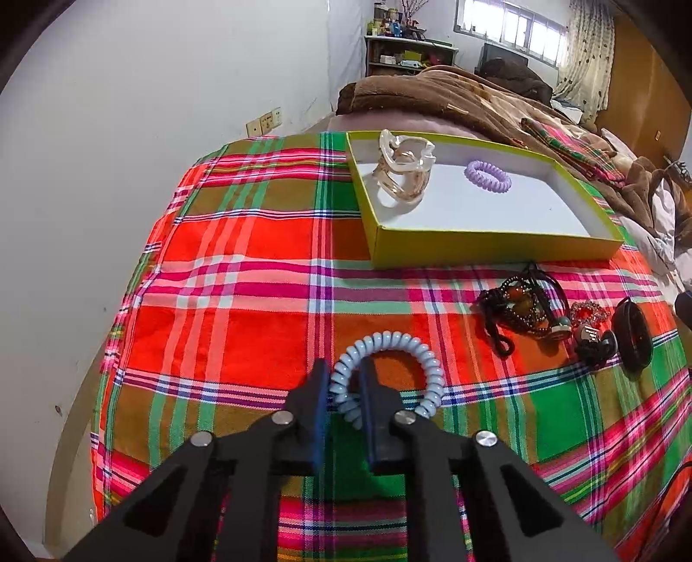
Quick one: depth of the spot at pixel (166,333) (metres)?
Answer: 0.131m from the camera.
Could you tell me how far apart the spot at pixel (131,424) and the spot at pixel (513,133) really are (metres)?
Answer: Best guess: 0.762m.
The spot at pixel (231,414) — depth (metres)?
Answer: 0.109m.
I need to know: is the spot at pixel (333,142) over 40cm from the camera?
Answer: Nope.
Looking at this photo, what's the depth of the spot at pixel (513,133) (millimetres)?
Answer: Roughly 433mm.
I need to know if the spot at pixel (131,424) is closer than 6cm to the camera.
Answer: Nope.
